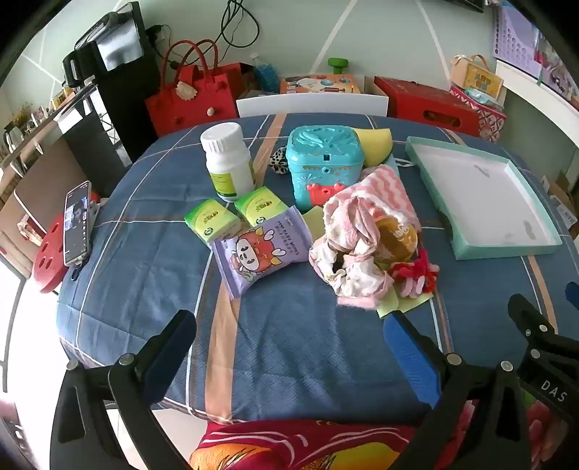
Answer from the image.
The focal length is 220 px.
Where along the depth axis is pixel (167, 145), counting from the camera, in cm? 44.5 centimeters
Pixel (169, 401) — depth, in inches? 6.0 inches
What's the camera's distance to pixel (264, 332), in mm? 189 millimeters
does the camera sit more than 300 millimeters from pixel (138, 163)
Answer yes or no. Yes
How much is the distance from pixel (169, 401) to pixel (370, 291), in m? 0.211 meters
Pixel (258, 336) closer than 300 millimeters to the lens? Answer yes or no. Yes
